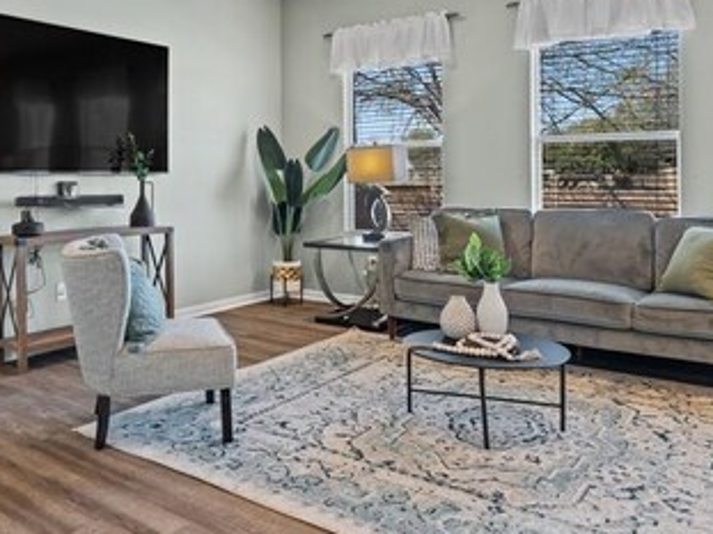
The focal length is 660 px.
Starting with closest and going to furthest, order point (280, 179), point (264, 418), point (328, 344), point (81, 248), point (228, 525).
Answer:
point (228, 525)
point (81, 248)
point (264, 418)
point (328, 344)
point (280, 179)

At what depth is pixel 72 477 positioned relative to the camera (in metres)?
2.48

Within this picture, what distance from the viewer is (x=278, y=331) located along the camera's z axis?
496 cm

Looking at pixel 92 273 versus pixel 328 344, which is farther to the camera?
pixel 328 344

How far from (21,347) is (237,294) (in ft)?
7.96

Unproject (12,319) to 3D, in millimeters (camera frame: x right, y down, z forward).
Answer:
(-2182, 342, 3910)

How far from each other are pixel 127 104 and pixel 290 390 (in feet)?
7.92

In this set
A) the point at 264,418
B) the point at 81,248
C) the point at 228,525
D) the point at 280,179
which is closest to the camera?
the point at 228,525

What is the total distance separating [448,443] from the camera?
301cm

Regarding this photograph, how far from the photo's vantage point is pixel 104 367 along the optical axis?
2.71 metres

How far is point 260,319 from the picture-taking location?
5328mm

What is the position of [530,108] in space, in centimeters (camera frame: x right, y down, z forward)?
(123, -119, 514)

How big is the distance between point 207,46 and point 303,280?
2.30m

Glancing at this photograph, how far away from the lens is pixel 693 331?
387 centimetres

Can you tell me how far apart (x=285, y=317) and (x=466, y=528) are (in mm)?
3260

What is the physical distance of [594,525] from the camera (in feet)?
8.00

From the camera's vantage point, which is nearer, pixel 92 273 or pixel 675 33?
pixel 92 273

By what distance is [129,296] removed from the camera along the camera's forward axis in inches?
108

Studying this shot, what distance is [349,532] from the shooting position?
227cm

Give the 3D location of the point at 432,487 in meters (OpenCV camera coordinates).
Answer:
(0.24, 0.79, 2.61)

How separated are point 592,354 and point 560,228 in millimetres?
818

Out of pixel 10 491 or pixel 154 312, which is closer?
pixel 10 491

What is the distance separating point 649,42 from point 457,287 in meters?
2.12
